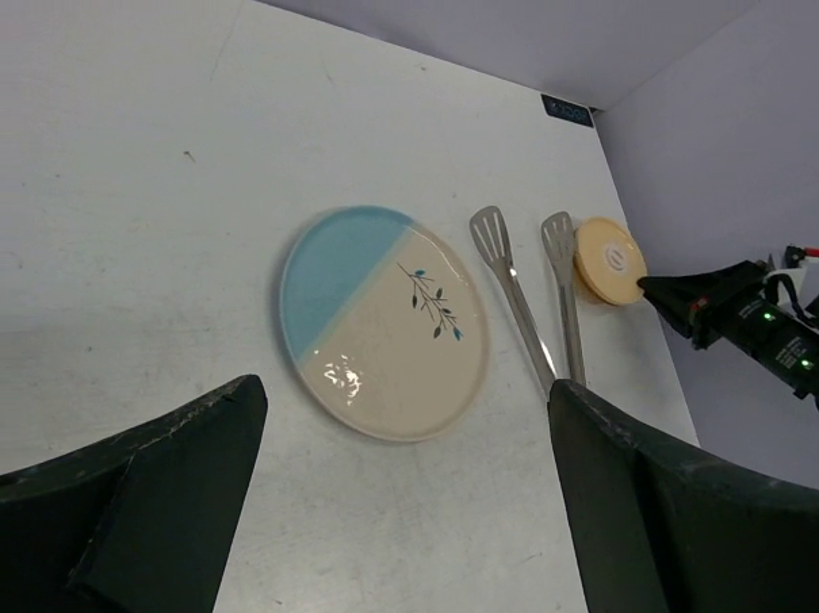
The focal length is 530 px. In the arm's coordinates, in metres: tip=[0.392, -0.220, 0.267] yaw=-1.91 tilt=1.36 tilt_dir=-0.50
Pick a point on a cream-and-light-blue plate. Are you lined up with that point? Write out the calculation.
Cream-and-light-blue plate: at (383, 318)
Going straight down, the gripper lands at: (182, 484)
Error right in the picture ≈ 0.132 m
Error up in the picture ≈ 0.147 m
Picture right, in the arm's axes = (cos(yaw), sin(yaw)) = (cos(-1.91), sin(-1.91)) = (-0.333, -0.943)
Picture up, in the arm's axes = (-sin(yaw), cos(yaw)) = (0.943, -0.333)
Move = error right × picture right + error up × picture up = 0.132 × (-0.333, -0.943) + 0.147 × (0.943, -0.333) = (0.095, -0.173) m
New position = tip + move = (0.392, -0.220) + (0.095, -0.173) = (0.487, -0.393) m
Distance to move = √(0.095² + (-0.173)²) = 0.197 m
Lined up (within 0.02 m)? 0.197 ≥ 0.02, so no
